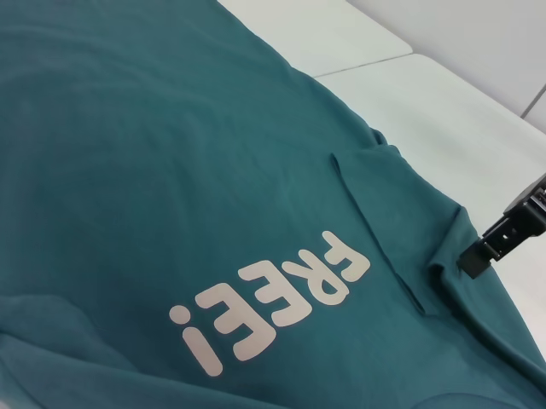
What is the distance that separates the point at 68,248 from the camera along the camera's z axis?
1.083 ft

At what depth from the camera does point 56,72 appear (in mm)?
458

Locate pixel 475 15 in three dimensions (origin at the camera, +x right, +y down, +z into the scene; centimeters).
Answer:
(30.8, -28.5, 77.7)

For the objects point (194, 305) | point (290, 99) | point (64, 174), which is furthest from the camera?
point (290, 99)

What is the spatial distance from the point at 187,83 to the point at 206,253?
0.725 ft

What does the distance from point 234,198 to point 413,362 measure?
0.589ft

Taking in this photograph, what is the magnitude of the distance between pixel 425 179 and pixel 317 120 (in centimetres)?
12.9

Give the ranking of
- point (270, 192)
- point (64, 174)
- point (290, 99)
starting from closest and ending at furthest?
1. point (64, 174)
2. point (270, 192)
3. point (290, 99)

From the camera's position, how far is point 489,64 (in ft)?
2.577

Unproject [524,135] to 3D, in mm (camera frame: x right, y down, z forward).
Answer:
(352, -99, 721)

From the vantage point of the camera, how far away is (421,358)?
36.2 centimetres

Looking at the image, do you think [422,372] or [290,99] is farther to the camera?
[290,99]

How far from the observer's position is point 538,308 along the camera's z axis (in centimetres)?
44.9

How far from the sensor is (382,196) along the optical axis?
1.585 ft

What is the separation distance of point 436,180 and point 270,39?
0.928 ft

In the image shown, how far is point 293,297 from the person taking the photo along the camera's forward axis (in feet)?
1.188

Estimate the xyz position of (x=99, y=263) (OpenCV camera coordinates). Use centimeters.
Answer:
(-10.6, 3.5, 32.9)

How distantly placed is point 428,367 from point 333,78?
40.2 cm

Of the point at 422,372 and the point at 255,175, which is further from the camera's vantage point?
the point at 255,175

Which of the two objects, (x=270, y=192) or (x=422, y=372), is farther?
(x=270, y=192)

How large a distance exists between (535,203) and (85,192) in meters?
0.310

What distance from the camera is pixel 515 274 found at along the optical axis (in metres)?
0.474

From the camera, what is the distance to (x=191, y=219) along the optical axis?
0.384 metres
